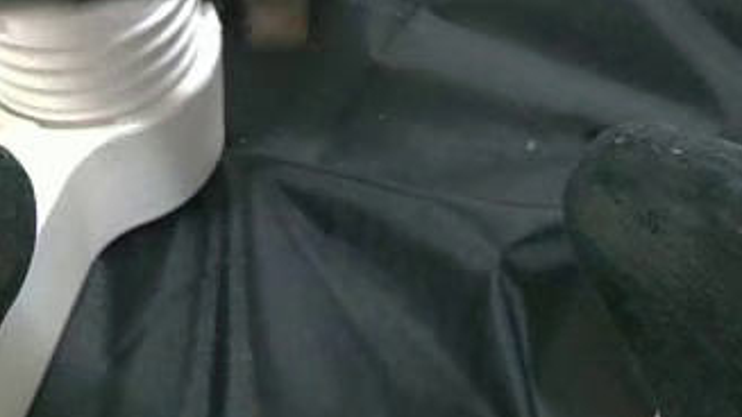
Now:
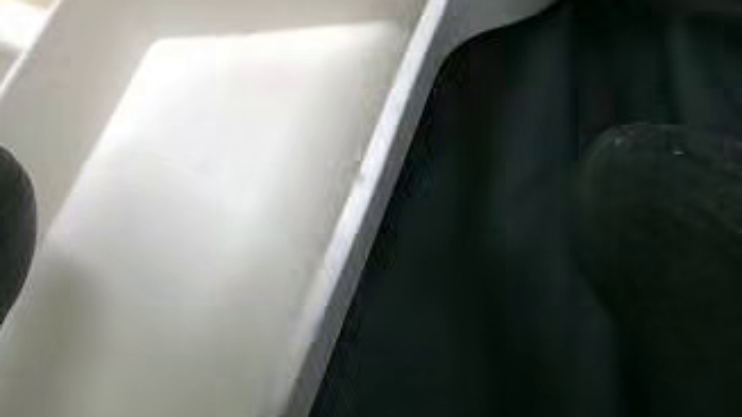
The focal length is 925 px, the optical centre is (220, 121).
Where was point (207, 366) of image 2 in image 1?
out of view
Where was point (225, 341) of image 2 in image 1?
out of view
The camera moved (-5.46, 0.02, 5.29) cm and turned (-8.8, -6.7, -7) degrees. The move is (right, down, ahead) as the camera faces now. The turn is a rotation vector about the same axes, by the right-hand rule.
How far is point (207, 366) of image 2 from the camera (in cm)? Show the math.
Same point in image 1: out of view, so can't triangulate
Estimated depth ≈ 13.8 cm
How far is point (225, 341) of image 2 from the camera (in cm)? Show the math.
Same point in image 1: out of view, so can't triangulate
Estimated depth ≈ 14.0 cm
